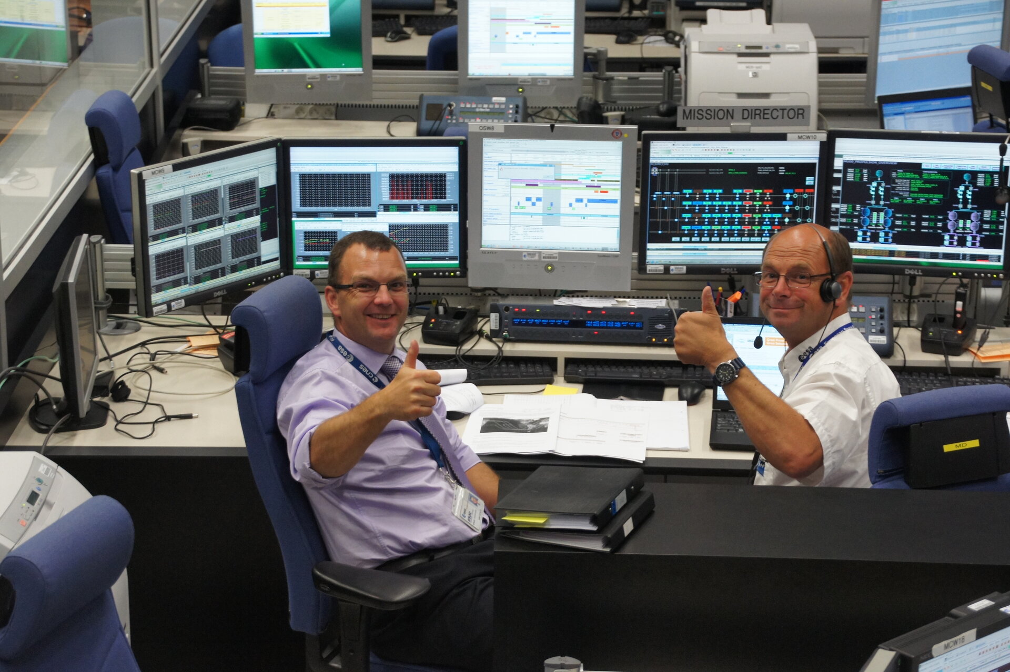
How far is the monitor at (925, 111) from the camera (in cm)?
815.2
